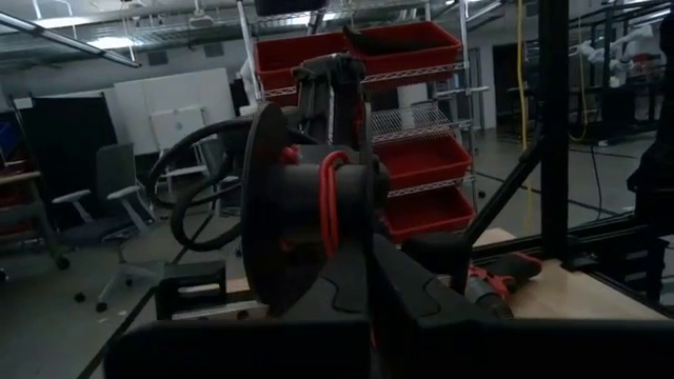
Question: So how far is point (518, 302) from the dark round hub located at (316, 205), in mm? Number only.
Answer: 536

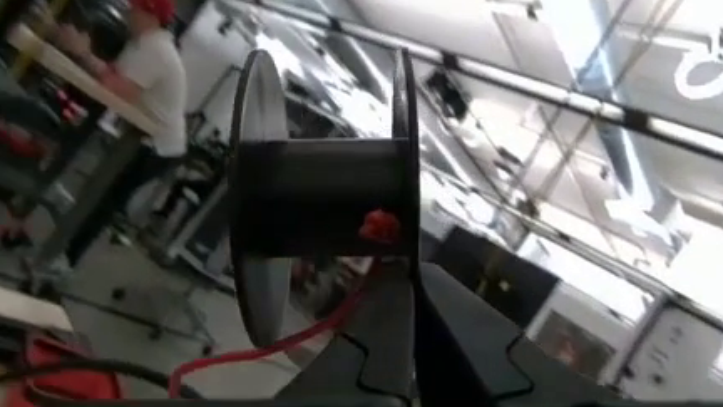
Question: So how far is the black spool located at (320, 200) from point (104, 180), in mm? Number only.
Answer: 2709

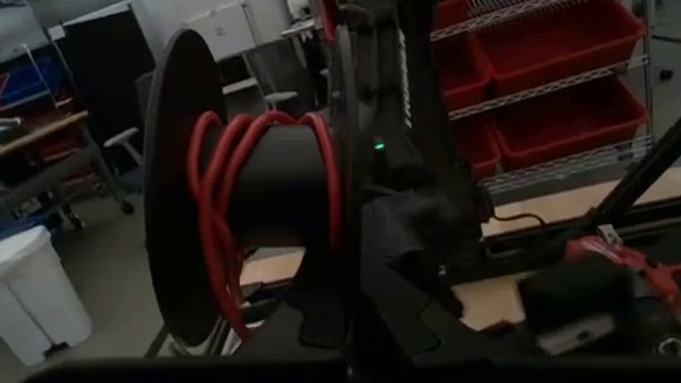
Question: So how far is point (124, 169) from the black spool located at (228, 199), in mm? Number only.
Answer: 3815

